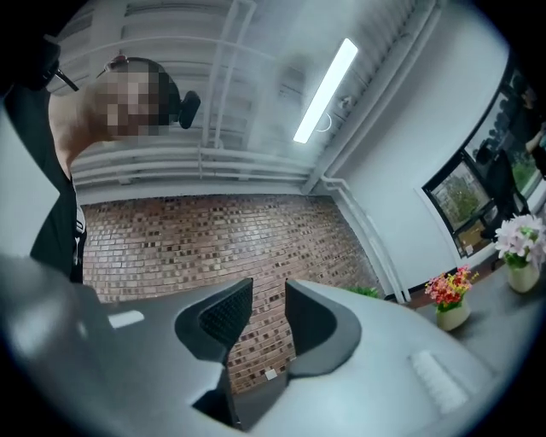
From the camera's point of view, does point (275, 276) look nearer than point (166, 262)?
No

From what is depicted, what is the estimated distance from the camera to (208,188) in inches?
64.06

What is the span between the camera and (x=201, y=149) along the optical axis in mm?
1186

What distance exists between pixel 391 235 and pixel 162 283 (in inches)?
116.41

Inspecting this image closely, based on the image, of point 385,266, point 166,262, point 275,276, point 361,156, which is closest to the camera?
point 166,262

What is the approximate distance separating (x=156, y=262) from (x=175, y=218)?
1.637 ft

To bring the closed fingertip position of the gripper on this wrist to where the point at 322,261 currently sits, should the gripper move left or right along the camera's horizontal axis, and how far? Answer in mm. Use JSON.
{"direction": "right", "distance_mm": 666}

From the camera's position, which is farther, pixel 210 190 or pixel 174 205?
pixel 210 190

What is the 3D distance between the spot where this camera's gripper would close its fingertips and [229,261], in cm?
124.6

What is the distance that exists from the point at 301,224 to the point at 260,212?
624mm

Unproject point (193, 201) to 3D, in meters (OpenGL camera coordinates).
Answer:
(-0.969, 0.196, -1.431)

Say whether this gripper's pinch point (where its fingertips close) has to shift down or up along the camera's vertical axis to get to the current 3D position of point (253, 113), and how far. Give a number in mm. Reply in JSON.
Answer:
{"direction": "up", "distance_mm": 1250}

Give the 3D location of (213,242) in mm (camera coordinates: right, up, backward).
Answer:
(-609, -267, -1256)

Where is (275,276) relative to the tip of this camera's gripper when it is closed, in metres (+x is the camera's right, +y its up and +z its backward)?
(0.034, -0.570, -1.185)

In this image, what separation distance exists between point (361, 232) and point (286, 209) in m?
1.522

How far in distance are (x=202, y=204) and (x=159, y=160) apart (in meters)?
0.831

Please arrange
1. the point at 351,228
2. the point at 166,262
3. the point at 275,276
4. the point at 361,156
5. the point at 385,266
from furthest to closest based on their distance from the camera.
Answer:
the point at 351,228 → the point at 361,156 → the point at 385,266 → the point at 275,276 → the point at 166,262

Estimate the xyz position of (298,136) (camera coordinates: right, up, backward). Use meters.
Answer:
(0.278, 0.873, -1.265)

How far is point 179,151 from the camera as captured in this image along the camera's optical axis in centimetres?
111.4

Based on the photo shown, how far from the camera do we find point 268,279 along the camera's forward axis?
1.247 meters

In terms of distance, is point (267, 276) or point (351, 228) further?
point (351, 228)

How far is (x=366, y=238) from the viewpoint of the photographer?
2.047 meters

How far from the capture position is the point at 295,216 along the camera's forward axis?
6.291 ft

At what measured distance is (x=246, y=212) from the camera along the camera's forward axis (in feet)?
5.344

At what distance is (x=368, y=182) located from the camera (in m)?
1.899

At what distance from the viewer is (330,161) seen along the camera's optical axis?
1821 millimetres

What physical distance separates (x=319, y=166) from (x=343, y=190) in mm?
684
